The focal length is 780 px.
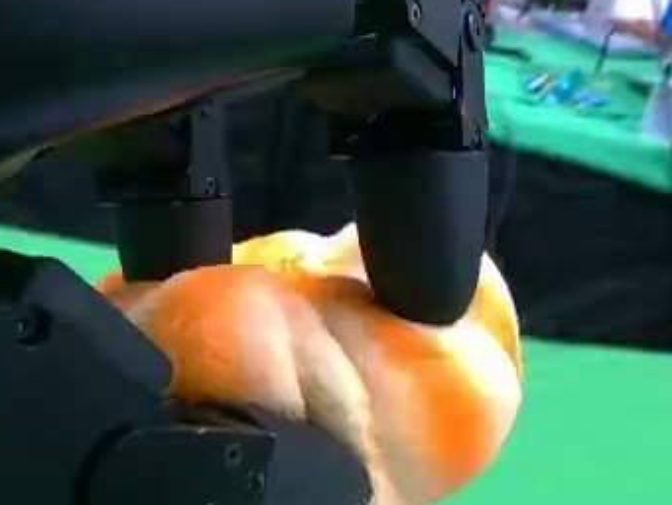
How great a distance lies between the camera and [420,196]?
0.425ft

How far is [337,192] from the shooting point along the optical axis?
0.871 metres

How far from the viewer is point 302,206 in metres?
0.880

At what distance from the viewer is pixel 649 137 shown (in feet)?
2.619

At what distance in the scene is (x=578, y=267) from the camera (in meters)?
0.836

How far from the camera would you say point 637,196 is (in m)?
0.802

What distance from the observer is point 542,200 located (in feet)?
2.675

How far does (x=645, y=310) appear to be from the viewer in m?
0.843

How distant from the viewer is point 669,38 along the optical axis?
895 millimetres
